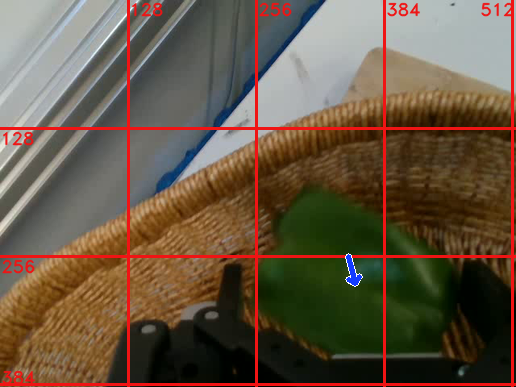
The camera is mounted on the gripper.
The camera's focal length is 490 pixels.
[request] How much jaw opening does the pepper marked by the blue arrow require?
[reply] 7.2 centimeters
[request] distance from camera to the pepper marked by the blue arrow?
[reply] 19.3 centimeters
